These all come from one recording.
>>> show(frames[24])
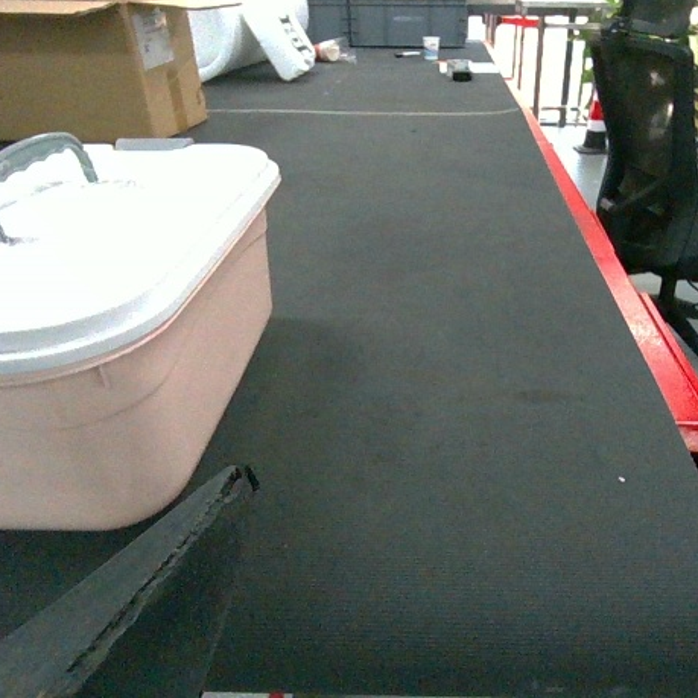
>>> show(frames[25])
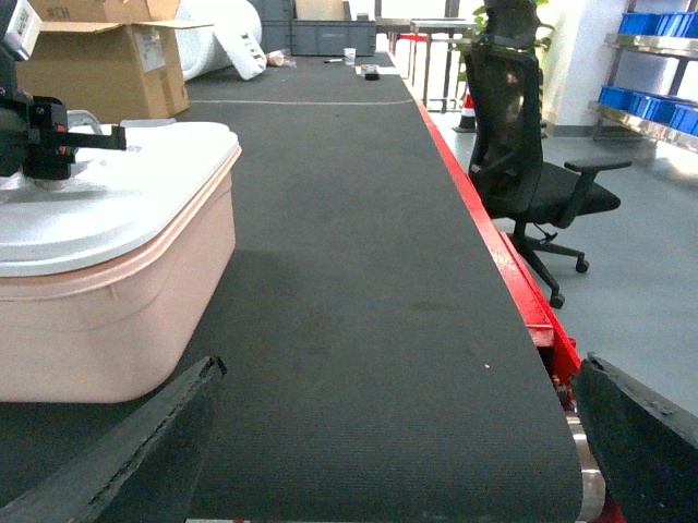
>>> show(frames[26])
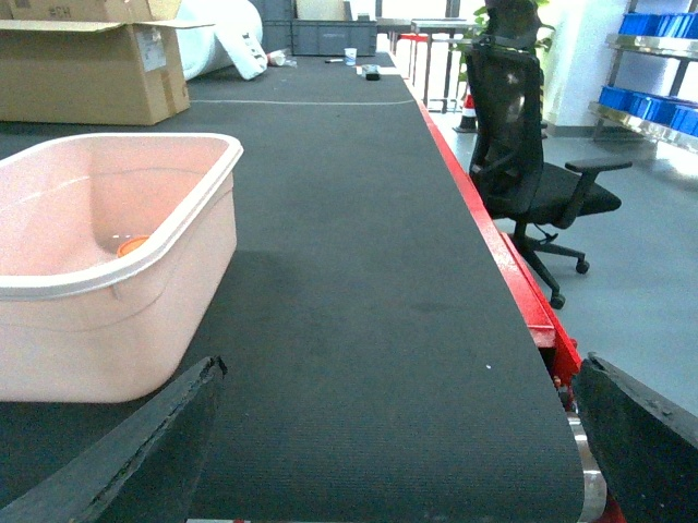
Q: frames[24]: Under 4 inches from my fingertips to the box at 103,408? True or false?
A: false
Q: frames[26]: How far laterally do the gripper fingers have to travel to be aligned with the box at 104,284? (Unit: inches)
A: left 6.4
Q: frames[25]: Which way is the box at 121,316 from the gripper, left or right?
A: left
